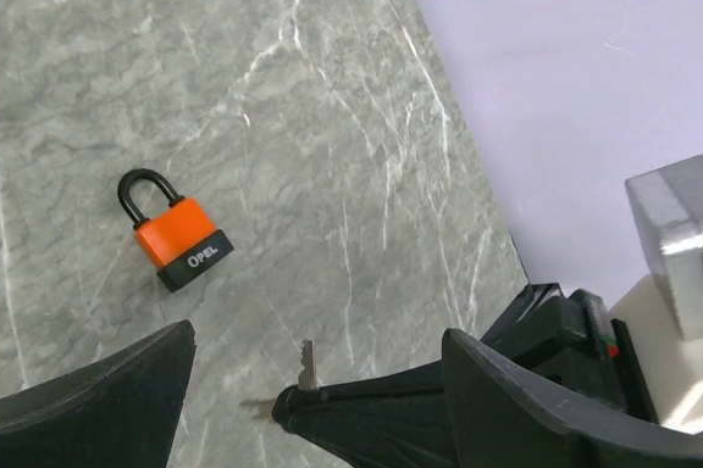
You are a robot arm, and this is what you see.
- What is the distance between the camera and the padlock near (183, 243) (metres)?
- I'd say 0.281 m.
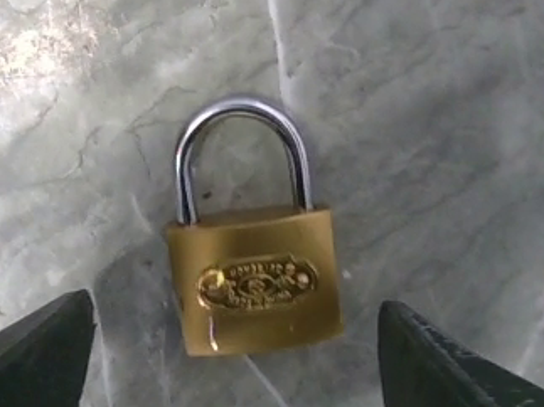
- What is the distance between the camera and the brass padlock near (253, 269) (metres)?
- I'd say 0.146 m.
